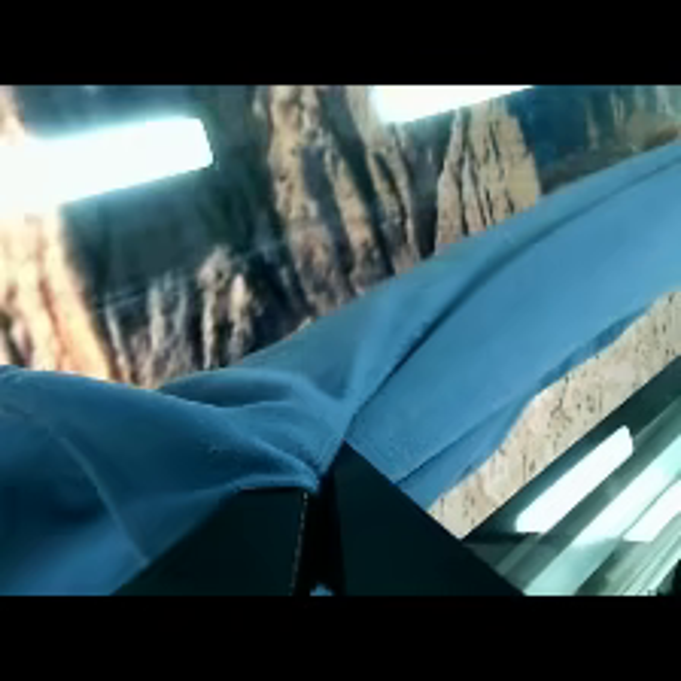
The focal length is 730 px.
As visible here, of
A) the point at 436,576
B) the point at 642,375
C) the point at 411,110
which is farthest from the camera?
the point at 642,375

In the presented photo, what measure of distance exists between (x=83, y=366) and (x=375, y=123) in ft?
0.914

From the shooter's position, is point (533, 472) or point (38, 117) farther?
point (533, 472)

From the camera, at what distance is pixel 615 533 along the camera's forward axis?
2.394 feet

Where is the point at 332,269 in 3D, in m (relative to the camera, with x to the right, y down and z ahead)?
(0.011, -0.059, 0.511)

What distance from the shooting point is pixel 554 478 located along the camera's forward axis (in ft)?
2.257

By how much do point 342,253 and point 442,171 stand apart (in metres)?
0.127

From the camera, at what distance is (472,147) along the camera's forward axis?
0.599 meters

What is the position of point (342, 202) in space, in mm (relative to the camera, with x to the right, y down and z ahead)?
(17, -107, 517)

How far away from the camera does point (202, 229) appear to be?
451 millimetres

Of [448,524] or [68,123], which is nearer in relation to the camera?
[68,123]

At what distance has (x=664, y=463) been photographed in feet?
2.588

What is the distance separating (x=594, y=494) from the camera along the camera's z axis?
72.9cm

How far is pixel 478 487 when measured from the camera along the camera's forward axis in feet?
2.055

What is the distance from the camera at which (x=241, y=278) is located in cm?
46.7

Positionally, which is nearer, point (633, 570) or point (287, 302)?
point (287, 302)

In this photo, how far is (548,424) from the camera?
2.236 ft

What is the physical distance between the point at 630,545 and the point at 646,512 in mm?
43

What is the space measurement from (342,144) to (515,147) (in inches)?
7.66

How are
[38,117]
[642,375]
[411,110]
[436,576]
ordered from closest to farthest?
[436,576] < [38,117] < [411,110] < [642,375]

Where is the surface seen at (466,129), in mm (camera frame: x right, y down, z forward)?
(122, -182, 595)

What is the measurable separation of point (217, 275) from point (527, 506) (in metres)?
0.378

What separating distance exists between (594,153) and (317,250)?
35.5cm
